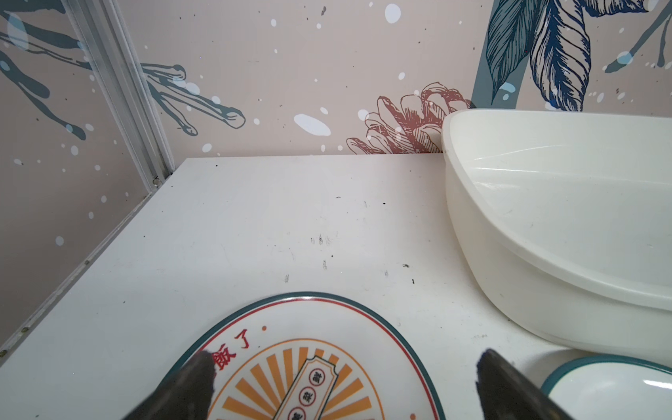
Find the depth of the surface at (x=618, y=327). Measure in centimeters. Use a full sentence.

The distance from the camera to the surface at (x=618, y=327) is 16.1 cm.

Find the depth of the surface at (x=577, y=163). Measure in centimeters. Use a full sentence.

The distance from the camera to the surface at (x=577, y=163) is 38.9 cm.

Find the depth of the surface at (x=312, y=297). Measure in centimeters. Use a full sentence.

The distance from the camera to the surface at (x=312, y=297) is 22.5 cm.

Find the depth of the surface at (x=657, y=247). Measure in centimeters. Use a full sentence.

The distance from the camera to the surface at (x=657, y=247) is 28.2 cm.

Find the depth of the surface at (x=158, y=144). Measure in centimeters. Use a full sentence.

The distance from the camera to the surface at (x=158, y=144) is 45.8 cm.

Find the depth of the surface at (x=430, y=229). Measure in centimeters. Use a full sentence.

The distance from the camera to the surface at (x=430, y=229) is 31.5 cm.

